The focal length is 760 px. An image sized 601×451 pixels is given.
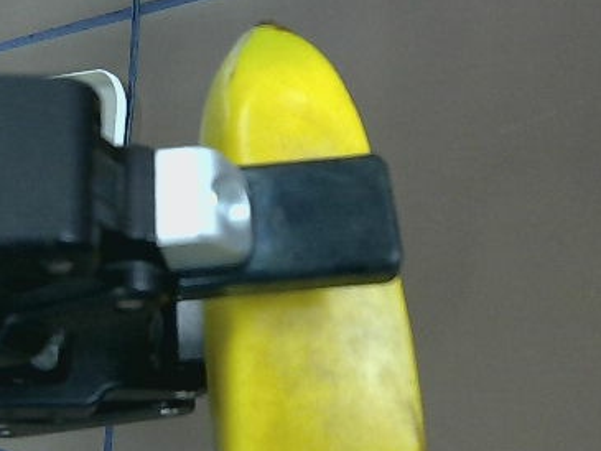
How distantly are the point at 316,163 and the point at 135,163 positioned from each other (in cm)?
2.9

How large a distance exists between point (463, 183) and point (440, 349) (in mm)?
92

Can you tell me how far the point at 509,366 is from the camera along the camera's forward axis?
1.330ft

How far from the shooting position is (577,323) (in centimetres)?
38.5

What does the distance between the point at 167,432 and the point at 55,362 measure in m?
0.44

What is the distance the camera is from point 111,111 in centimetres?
62.2

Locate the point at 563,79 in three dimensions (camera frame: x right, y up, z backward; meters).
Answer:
(0.134, 0.074, -0.392)

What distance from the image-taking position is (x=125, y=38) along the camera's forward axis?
2.049ft

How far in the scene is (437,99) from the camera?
43.7 centimetres

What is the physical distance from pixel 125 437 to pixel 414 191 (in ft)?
1.03

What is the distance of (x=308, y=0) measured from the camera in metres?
0.50

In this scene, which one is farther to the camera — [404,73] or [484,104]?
[404,73]

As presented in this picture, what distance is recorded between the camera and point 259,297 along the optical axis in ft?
0.42

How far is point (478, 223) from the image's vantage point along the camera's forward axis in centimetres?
41.9

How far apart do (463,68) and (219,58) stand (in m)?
0.20

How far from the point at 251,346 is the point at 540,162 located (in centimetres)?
30.7

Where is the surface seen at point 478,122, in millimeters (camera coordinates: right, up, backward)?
(97, 57, -421)

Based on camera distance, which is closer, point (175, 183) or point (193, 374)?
point (175, 183)

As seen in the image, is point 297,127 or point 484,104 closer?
point 297,127

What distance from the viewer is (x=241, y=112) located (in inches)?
5.15

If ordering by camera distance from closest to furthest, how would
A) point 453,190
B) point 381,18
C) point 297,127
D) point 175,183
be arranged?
point 175,183
point 297,127
point 453,190
point 381,18

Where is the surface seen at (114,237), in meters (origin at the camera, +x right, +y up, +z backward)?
(-0.026, -0.002, -0.106)

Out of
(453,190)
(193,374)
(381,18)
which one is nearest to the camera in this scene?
(193,374)
